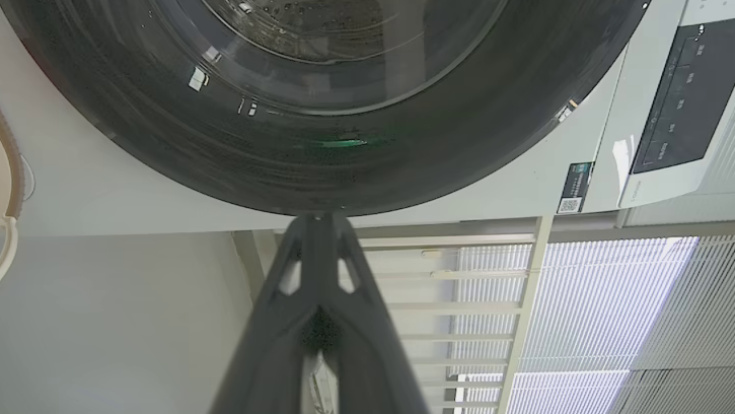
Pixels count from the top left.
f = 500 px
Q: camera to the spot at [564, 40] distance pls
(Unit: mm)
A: The spot at [564, 40] sits about 368 mm away.
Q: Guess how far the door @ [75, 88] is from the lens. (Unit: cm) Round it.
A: I'd estimate 38 cm.
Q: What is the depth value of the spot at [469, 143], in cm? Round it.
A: Maybe 42 cm.
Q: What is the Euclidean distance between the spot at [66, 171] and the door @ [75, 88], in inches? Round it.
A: Roughly 6 in in a straight line.
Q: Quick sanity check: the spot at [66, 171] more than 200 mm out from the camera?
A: Yes.
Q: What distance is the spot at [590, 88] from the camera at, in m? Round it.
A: 0.39 m.
